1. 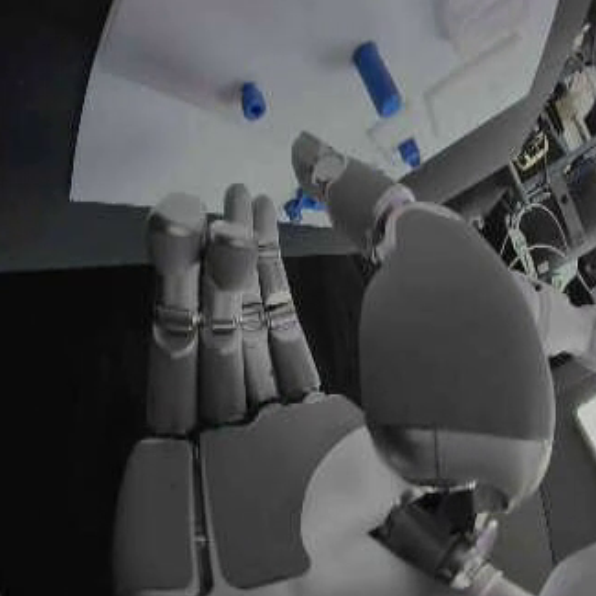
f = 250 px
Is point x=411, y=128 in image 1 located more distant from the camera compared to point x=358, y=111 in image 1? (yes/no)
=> Yes
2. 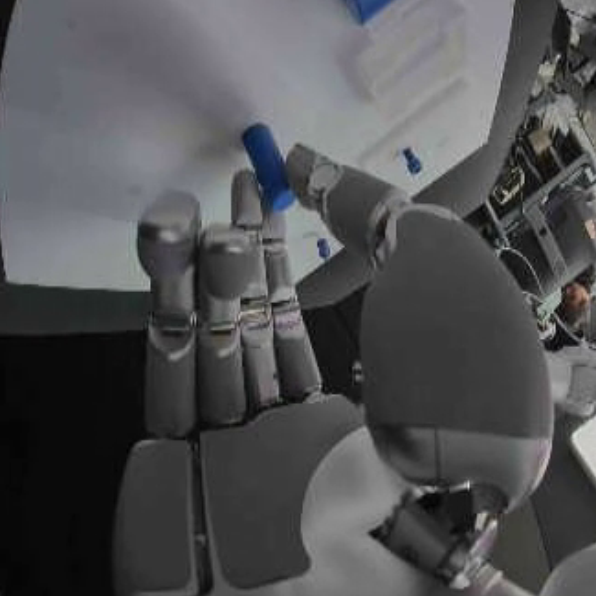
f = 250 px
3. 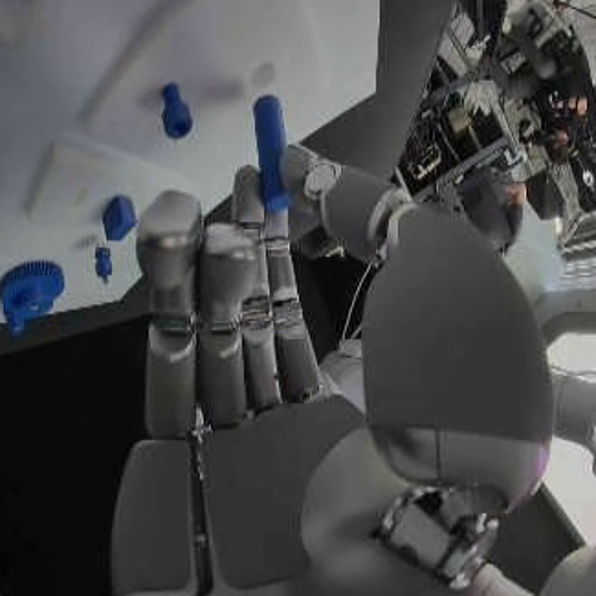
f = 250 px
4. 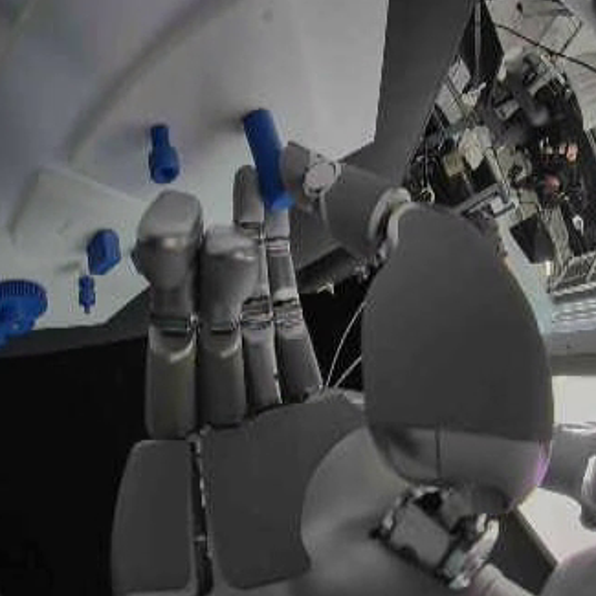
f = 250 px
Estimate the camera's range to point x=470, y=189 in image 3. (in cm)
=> 105.4 cm
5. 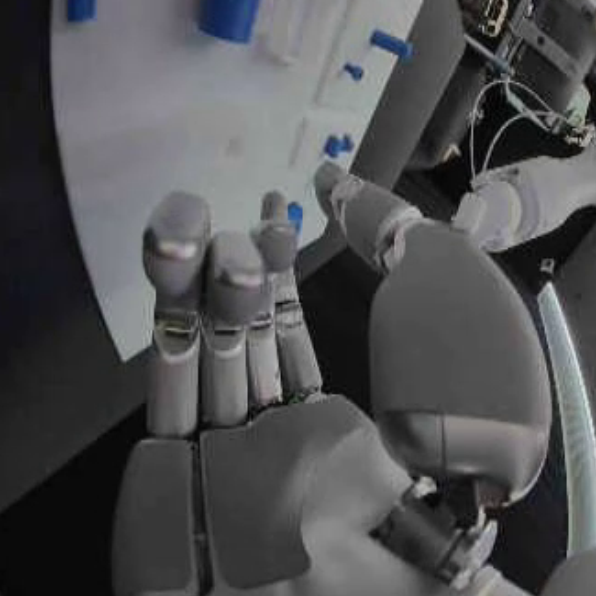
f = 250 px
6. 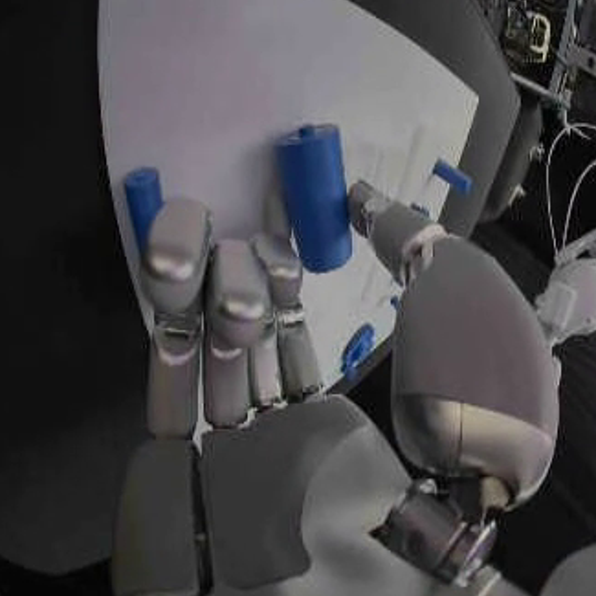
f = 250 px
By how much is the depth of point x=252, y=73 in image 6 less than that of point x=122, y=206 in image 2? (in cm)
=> 3.9 cm
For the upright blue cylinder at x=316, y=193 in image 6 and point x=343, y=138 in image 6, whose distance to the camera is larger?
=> Point x=343, y=138 in image 6
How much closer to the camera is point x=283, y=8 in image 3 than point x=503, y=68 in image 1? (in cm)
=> 6.6 cm
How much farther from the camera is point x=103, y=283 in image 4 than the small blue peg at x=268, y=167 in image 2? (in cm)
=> 9.3 cm
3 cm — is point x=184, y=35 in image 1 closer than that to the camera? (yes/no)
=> No
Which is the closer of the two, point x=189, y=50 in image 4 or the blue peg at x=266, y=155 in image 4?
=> Point x=189, y=50 in image 4
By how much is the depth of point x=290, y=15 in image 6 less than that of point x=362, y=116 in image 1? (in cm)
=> 10.8 cm
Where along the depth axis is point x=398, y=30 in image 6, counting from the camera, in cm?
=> 11.2 cm
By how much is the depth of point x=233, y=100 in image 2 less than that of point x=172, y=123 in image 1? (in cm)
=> 2.3 cm
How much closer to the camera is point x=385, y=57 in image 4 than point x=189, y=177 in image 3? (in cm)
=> 5.9 cm
